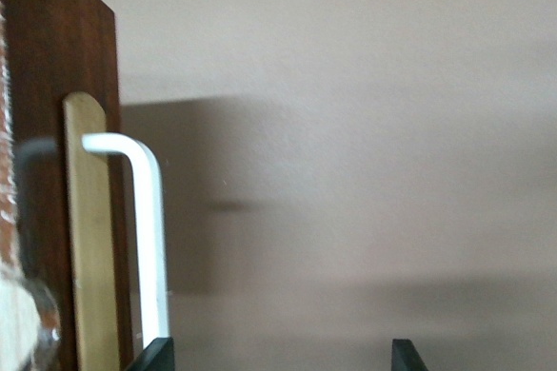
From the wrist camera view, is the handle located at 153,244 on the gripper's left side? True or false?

true

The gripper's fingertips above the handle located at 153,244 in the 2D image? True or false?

false

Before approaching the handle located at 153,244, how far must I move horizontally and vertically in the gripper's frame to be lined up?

left: 63 mm; up: 44 mm

